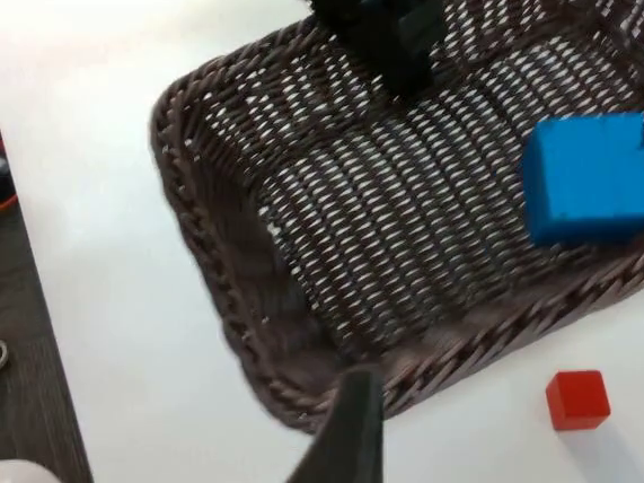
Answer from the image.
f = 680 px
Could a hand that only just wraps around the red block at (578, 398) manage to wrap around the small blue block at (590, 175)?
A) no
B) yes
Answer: A) no
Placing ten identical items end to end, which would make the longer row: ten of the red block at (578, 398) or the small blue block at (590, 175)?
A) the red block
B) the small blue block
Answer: B) the small blue block
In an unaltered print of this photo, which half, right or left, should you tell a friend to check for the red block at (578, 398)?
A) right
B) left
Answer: A) right
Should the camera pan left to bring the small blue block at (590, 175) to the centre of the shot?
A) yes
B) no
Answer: B) no
